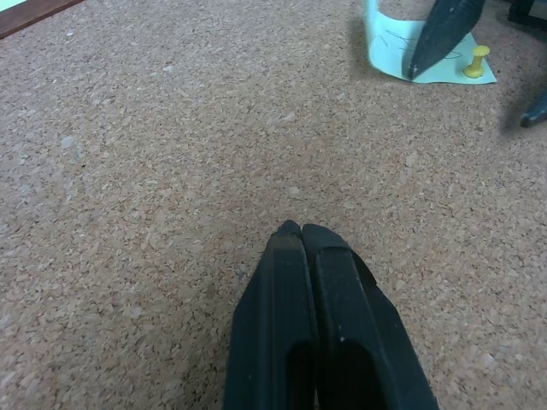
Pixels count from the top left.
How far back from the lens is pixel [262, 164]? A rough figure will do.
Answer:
Approx. 0.12 meters.
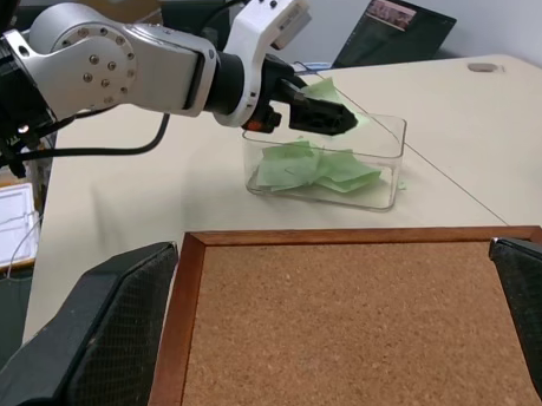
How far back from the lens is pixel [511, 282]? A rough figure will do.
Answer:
Approx. 0.09 meters.
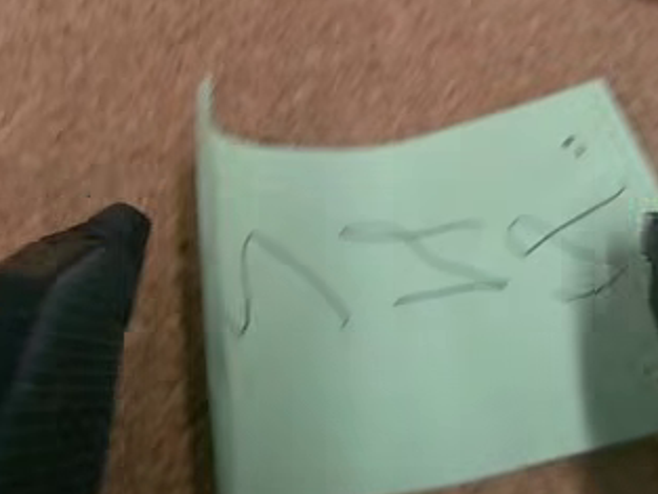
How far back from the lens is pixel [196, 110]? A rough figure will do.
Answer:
Approx. 0.12 meters.
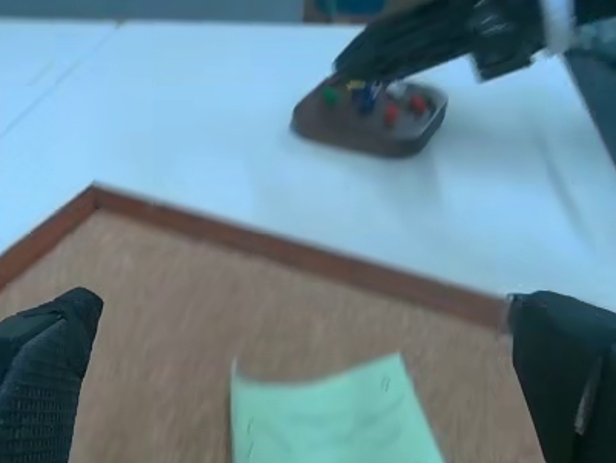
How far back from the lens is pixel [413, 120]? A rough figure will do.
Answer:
Approx. 0.38 meters.
